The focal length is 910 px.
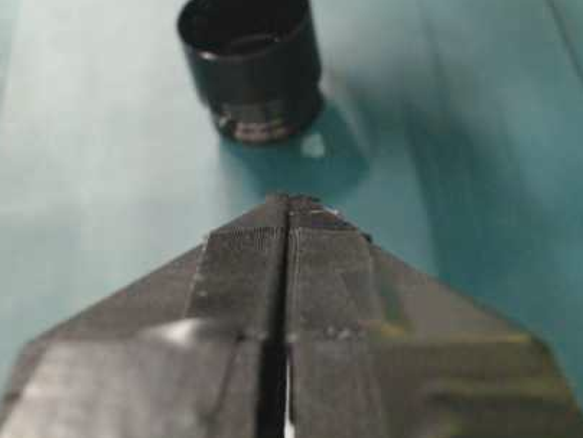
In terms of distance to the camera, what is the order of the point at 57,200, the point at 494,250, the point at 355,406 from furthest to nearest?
the point at 57,200 > the point at 494,250 > the point at 355,406

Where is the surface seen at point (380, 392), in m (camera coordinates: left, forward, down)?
(-0.006, 0.063, 0.012)

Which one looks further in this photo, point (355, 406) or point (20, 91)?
point (20, 91)

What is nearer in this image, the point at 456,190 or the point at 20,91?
the point at 456,190

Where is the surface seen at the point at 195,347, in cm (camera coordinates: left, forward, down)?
(0.7, 6.5, 0.9)

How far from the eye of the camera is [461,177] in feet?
1.48

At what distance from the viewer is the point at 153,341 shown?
66 mm

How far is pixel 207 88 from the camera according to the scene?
0.47 meters

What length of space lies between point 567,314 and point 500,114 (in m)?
0.13

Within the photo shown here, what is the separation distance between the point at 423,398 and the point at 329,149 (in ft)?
1.38

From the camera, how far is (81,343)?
66 millimetres

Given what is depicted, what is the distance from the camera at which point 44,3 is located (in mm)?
621

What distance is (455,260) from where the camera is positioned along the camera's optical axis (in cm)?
41.8

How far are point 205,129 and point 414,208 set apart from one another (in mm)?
134

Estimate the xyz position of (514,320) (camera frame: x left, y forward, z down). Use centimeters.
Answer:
(-9.7, 39.2, 4.4)

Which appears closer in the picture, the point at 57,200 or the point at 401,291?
the point at 401,291

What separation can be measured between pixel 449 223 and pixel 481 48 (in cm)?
13.2

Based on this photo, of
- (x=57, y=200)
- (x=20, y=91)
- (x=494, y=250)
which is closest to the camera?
(x=494, y=250)

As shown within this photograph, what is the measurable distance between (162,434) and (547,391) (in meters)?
0.03

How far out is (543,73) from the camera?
1.613ft

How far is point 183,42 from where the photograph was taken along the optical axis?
462 mm

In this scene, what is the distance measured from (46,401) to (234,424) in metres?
0.01

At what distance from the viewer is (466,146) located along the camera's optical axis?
0.47 metres
